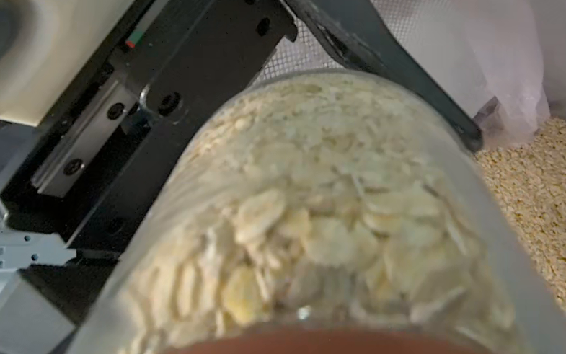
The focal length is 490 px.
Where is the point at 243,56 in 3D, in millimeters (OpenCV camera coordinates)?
(-13, -37, 157)

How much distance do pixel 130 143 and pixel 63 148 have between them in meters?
0.02

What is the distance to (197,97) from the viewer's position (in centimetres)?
15.2

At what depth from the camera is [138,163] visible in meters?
0.16

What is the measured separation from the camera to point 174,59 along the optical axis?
0.455 ft

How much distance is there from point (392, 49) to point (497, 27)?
17.7 centimetres

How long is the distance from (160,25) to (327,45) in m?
0.05

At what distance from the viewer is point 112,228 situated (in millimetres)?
168

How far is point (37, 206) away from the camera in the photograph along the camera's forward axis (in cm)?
15.8

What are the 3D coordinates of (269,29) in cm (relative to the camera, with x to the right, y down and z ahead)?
(-0.4, -4.6, 15.7)

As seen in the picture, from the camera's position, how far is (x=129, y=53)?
14.3 centimetres

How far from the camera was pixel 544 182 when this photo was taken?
0.40 meters

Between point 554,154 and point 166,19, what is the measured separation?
37.2 centimetres

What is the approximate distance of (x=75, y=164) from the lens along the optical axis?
6.17 inches

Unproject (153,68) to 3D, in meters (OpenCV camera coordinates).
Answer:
(-0.036, -0.029, 0.139)

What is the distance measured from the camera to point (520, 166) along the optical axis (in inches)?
15.99
